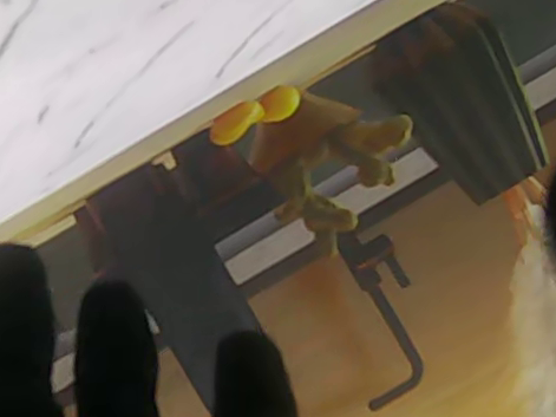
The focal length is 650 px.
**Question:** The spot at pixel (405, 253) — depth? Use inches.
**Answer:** I'd estimate 26.1 inches.

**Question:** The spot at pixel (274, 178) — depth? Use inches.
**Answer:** I'd estimate 25.5 inches.

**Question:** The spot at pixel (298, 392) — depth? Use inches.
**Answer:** I'd estimate 24.8 inches.

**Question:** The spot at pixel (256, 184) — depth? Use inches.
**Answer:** I'd estimate 25.4 inches.

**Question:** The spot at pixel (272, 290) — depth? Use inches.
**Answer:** I'd estimate 25.1 inches.

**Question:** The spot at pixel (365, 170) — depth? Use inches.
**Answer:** I'd estimate 25.9 inches.

